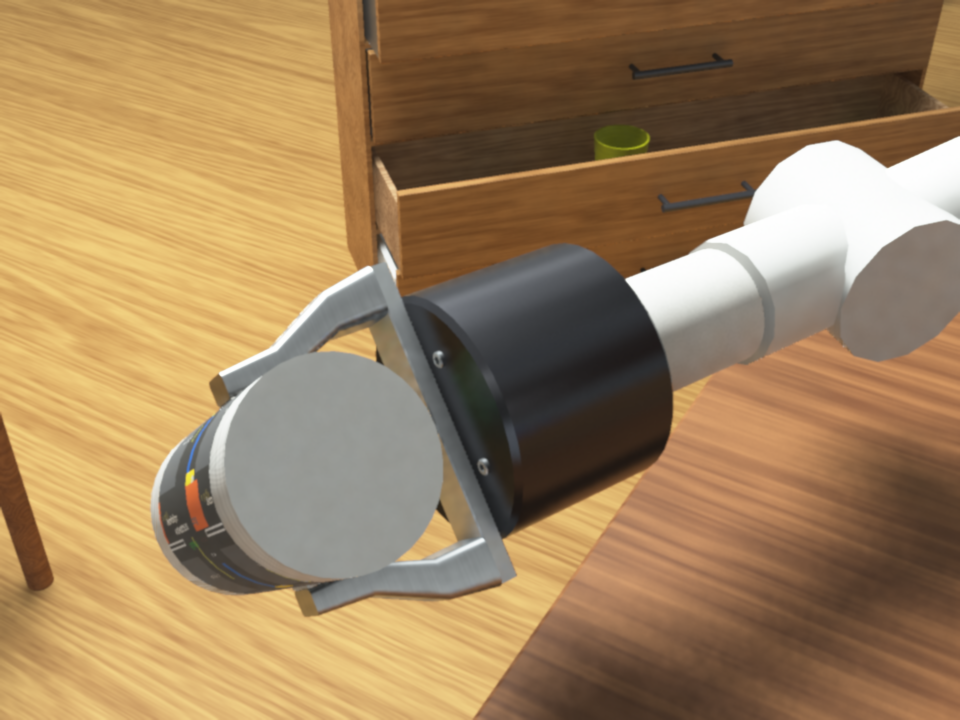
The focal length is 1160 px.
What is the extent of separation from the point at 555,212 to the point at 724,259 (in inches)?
43.68

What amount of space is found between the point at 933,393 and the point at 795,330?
159mm

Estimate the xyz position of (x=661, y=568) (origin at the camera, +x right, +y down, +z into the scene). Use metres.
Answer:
(0.069, 0.080, 0.442)

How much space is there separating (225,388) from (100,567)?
1.040m

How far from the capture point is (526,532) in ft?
4.332

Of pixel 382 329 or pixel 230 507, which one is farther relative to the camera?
pixel 382 329

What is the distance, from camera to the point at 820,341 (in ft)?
1.837

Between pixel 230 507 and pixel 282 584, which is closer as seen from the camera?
pixel 230 507

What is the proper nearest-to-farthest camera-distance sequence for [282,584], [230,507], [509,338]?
[230,507] → [282,584] → [509,338]

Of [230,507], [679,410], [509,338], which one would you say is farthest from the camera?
[679,410]

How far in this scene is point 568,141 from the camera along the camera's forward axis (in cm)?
167.4

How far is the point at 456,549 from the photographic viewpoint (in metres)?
0.339

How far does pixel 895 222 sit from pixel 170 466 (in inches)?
10.19

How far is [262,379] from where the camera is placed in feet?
0.863

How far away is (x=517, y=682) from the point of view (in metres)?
0.400

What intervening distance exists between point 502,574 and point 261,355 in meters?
0.095

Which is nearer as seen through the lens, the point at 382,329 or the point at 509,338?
the point at 509,338

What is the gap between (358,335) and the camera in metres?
1.626

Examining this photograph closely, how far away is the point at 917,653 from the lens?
1.346 feet

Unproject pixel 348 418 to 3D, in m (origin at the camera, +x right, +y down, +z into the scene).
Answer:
(-0.031, 0.014, 0.270)

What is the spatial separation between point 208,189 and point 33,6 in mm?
1031

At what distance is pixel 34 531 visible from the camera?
1.208 meters

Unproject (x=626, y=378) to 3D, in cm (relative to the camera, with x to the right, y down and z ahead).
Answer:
(4.3, 0.5, 34.0)
